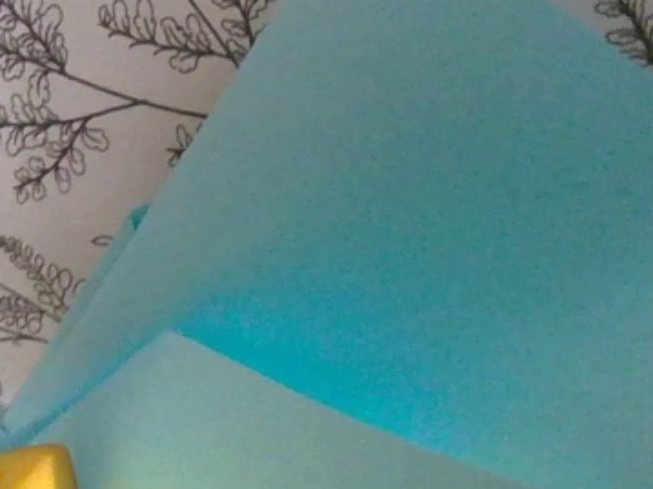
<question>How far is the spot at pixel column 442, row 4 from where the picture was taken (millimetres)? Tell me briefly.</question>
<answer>80 mm or so.</answer>
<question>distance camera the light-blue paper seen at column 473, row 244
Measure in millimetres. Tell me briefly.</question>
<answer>The depth is 80 mm.</answer>
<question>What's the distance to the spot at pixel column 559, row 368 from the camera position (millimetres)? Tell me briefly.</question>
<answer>That's 77 mm.</answer>
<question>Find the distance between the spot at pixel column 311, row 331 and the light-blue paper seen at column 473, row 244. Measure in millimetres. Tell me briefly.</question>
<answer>That's roughly 22 mm.</answer>
